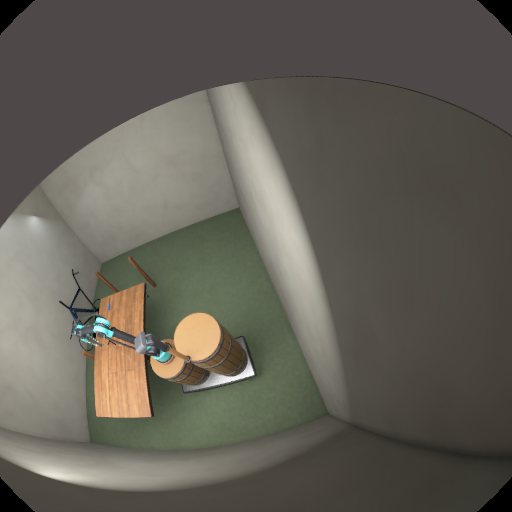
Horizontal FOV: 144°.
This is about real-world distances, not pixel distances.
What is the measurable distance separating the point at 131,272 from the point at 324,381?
11.470ft

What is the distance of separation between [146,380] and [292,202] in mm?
1725

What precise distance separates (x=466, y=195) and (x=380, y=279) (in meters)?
0.271

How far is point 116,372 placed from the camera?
1.358 metres

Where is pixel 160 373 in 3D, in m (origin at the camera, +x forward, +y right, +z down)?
(1.374, -0.796, 0.979)

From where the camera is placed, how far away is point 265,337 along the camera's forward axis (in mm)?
2191

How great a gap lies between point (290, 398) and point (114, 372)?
1.741 m

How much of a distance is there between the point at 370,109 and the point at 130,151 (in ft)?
10.984

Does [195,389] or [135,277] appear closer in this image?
[195,389]

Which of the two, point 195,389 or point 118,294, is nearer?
point 195,389

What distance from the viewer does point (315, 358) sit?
1388 mm

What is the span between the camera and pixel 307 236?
2.472ft

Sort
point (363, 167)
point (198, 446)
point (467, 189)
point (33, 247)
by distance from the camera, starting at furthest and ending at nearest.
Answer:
point (33, 247)
point (198, 446)
point (363, 167)
point (467, 189)

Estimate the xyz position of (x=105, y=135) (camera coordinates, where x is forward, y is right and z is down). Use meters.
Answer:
(2.079, -2.248, -1.800)

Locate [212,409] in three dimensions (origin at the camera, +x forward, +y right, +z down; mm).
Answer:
(1720, -466, 1645)

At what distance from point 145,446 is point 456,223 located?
9.979 ft

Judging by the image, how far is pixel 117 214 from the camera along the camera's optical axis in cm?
307.1

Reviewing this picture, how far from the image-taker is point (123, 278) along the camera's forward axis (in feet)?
10.518

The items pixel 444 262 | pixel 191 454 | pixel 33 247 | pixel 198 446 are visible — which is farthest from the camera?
pixel 33 247

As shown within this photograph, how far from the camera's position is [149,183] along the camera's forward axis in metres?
2.928

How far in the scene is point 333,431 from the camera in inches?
33.31

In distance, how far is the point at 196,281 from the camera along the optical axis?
2.880 meters

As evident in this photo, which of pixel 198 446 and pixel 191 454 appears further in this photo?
pixel 198 446
